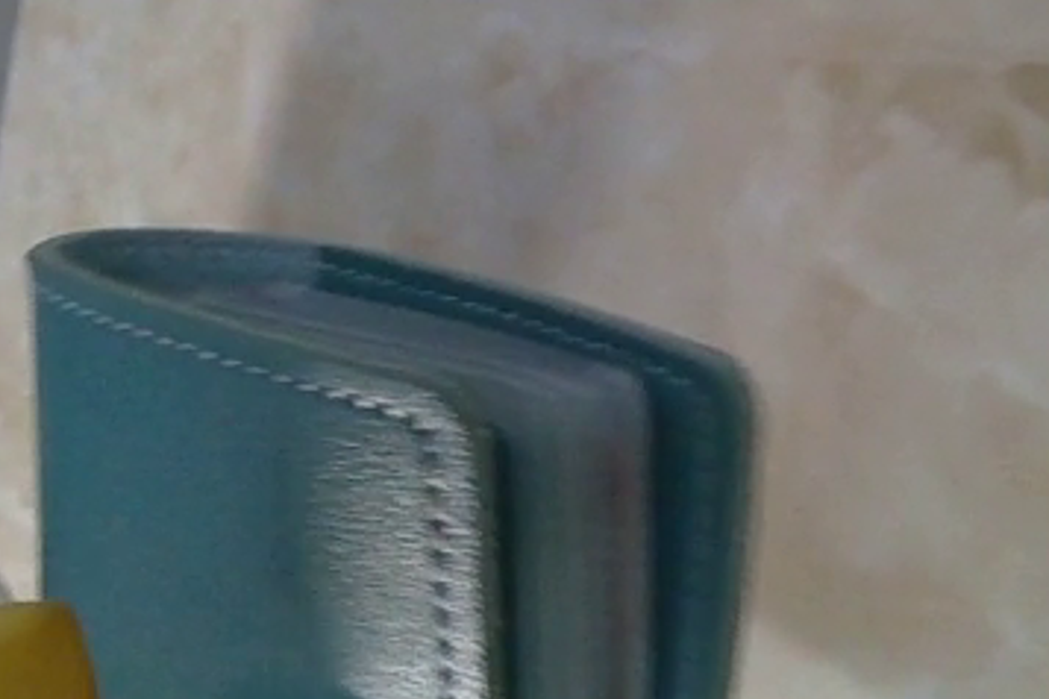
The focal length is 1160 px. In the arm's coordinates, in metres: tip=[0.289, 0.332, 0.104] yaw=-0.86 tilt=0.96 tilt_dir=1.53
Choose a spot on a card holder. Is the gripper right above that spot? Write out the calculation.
Card holder: at (289, 544)
Spot straight below the gripper: (727, 646)
Gap right in the image ≈ -0.031 m
Gap up in the image ≈ 0.008 m
Image right, in the arm's axes = (cos(yaw), sin(yaw)) = (cos(-0.86), sin(-0.86)) = (0.652, -0.758)
Image up, in the arm's axes = (-sin(yaw), cos(yaw)) = (0.758, 0.652)
Move = gap right × image right + gap up × image up = -0.031 × (0.652, -0.758) + 0.008 × (0.758, 0.652) = (-0.014, 0.029) m
Goal = tip + move = (0.289, 0.332) + (-0.014, 0.029) = (0.275, 0.361) m
Length of the move = √((-0.014)² + 0.029²) = 0.032 m
Lined up (within 0.02 m)? 0.032 ≥ 0.02, so no
